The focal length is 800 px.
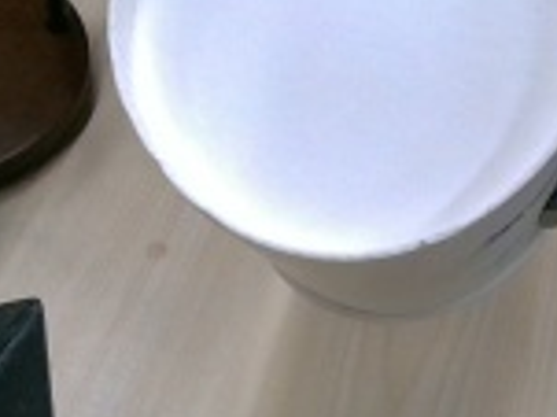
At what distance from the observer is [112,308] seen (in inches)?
8.80

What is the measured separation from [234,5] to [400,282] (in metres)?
0.04

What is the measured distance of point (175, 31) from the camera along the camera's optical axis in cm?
9.2

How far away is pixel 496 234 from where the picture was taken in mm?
94

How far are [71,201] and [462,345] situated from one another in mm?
124

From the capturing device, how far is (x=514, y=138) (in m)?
0.08

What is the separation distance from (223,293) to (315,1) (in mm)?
152

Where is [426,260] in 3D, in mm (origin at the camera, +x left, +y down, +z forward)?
(-16, 6, 88)

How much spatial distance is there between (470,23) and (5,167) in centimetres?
18.4

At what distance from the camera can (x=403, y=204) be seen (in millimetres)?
83

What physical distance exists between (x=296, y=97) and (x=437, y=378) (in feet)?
0.51

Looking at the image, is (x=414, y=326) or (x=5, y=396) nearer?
(x=5, y=396)

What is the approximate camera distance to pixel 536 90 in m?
0.08

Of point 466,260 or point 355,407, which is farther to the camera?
point 355,407

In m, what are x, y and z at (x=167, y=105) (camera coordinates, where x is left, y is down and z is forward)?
(0.012, -0.011, 0.091)

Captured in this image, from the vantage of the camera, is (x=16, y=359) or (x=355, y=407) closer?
(x=16, y=359)

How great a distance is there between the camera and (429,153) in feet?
0.27

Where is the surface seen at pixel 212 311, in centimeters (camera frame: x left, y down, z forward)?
(1.9, 3.0, 22.8)

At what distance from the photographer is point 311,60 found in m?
0.09

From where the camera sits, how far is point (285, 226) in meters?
0.09
